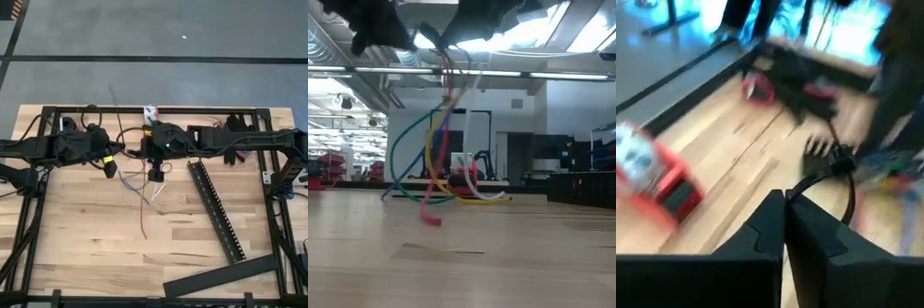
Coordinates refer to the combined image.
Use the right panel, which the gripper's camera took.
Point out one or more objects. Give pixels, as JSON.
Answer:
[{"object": "thin black strip", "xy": [817, 177]}]

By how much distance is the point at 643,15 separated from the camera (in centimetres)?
305.6

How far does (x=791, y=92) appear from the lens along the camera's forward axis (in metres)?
0.56

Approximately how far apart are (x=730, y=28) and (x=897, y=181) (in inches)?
106.16

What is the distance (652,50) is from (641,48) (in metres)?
0.11

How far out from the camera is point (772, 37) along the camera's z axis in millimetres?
782

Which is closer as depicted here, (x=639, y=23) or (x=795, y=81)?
(x=795, y=81)

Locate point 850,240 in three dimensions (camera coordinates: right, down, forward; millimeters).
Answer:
(19, 21, 67)

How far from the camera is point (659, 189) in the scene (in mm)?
329

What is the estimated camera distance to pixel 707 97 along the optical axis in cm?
56.7

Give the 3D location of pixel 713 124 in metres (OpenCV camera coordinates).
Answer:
(-0.106, -0.055, 0.511)

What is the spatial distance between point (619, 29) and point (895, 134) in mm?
3339

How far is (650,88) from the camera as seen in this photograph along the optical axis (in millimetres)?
2099

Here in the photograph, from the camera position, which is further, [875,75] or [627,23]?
[627,23]

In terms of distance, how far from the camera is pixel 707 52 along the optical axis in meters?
2.62

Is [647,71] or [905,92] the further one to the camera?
[647,71]

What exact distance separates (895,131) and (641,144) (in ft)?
0.98

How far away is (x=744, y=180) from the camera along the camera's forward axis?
426mm
